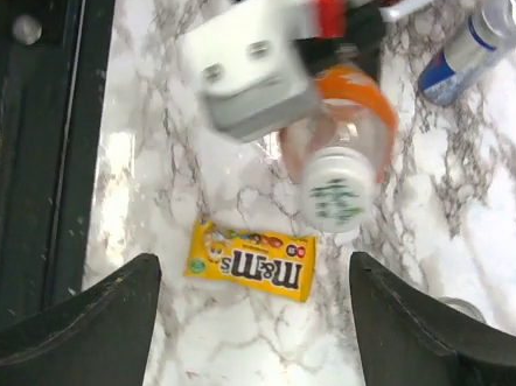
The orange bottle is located 6.5 centimeters from the end effector's fingertips.
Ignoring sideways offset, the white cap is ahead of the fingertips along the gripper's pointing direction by 3.7 centimeters.
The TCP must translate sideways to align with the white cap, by 3.1 centimeters to the right.
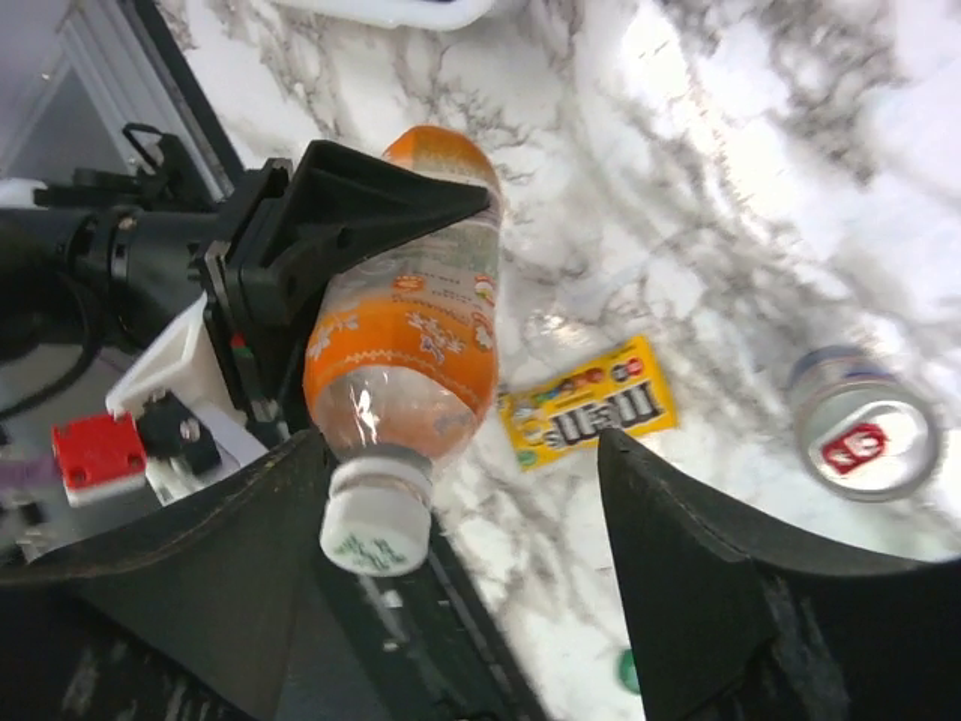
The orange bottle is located 4.6 centimeters from the end effector's fingertips.
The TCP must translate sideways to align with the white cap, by 2.3 centimeters to the left.
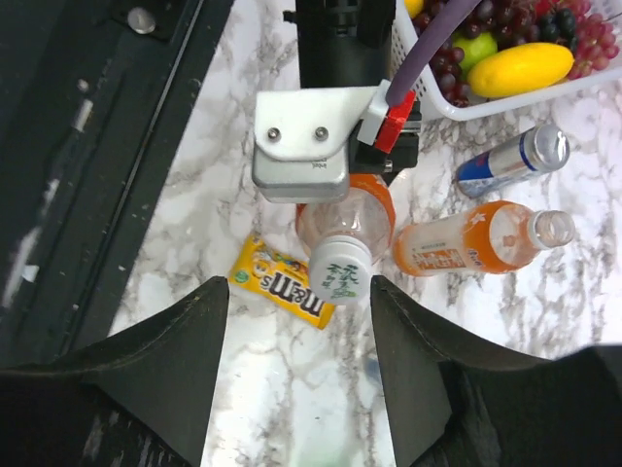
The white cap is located 2.9 centimeters from the end effector's fingertips.
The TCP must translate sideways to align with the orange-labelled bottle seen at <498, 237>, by 15.8 centimeters to the right.
